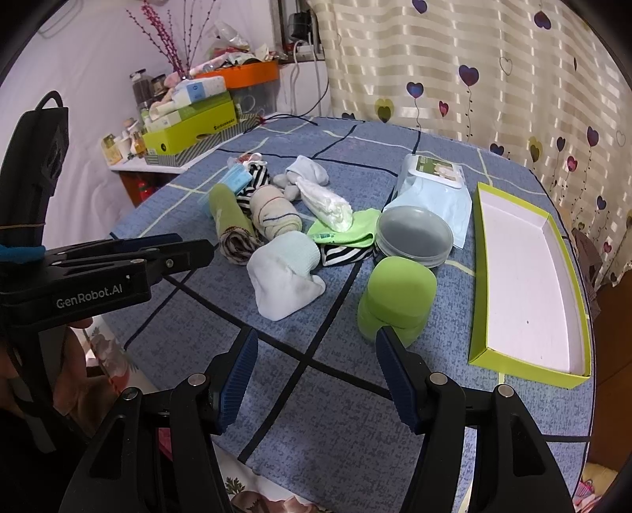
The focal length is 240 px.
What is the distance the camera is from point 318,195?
9.70 inches

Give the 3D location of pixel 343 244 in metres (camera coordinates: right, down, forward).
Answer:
(0.028, -0.023, 0.231)

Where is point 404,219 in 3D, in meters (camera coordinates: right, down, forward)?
(0.080, -0.044, 0.206)

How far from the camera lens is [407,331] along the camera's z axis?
0.512 ft

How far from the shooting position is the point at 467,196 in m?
0.22

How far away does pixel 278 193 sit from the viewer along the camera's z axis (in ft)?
0.91

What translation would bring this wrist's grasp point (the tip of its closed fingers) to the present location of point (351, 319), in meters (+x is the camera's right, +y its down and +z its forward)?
(0.031, 0.008, 0.080)

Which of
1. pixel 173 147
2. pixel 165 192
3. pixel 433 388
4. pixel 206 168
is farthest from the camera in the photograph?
pixel 173 147

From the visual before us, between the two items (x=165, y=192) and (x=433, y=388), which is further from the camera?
(x=165, y=192)

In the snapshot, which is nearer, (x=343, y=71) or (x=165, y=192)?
(x=165, y=192)

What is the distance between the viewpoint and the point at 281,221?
24.6cm

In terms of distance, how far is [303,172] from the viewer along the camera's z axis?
1.024 ft

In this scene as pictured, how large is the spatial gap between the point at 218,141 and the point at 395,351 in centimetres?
67.8

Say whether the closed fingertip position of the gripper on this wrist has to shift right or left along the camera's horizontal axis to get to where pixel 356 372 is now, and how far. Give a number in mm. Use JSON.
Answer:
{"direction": "right", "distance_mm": 31}

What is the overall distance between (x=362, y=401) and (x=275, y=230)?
7.15 inches

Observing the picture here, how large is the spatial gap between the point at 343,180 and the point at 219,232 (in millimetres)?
219

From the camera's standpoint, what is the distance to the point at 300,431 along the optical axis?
14.7 centimetres

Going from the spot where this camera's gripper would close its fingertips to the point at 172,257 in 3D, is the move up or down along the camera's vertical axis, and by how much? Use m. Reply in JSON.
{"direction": "up", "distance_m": 0.043}

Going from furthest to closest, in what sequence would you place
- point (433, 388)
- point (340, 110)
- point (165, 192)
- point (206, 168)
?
point (340, 110)
point (206, 168)
point (165, 192)
point (433, 388)

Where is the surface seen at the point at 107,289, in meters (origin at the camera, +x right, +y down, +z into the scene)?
(-0.088, 0.009, 0.075)

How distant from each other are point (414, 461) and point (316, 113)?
924mm

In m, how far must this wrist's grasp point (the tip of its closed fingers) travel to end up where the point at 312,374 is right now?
0.07

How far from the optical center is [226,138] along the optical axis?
584 millimetres

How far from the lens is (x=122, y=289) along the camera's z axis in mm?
81

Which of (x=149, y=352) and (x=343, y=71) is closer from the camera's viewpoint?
(x=149, y=352)

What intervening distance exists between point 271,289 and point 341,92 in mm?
644

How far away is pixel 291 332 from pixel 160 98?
112.6 centimetres
